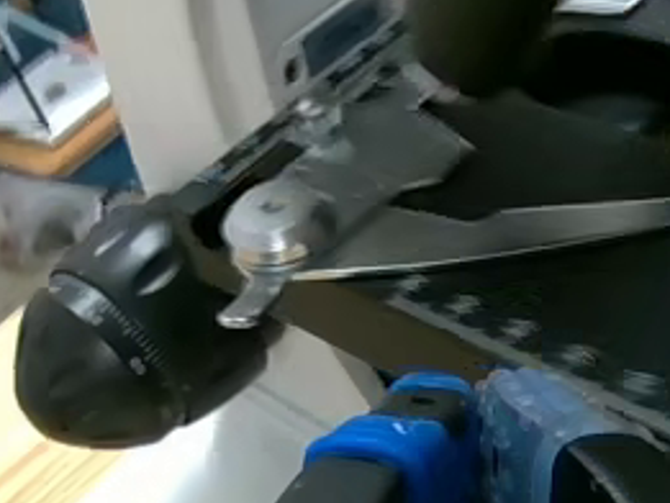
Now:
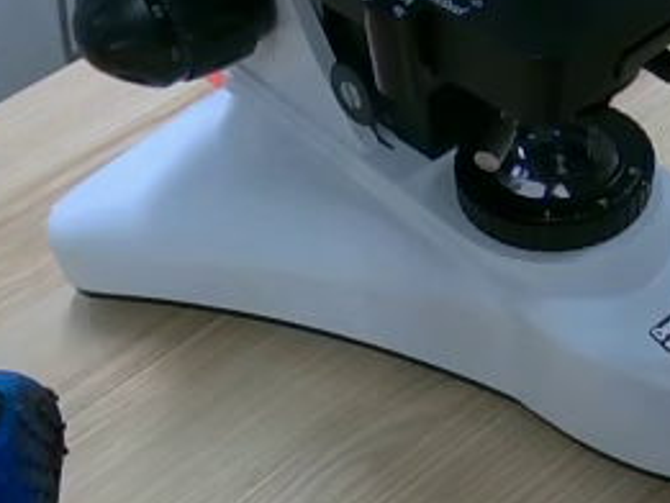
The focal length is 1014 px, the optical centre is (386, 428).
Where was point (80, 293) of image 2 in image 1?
out of view
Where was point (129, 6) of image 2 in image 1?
[95, 360]
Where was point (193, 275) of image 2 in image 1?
out of view
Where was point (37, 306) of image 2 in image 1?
out of view
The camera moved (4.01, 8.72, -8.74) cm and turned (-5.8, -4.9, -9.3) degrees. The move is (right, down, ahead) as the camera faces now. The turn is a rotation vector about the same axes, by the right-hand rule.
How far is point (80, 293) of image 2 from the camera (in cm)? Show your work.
Same point in image 1: out of view, so can't triangulate
Depth ≈ 44.2 cm
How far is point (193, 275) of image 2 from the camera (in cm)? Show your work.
Same point in image 1: out of view, so can't triangulate
Depth ≈ 38.9 cm
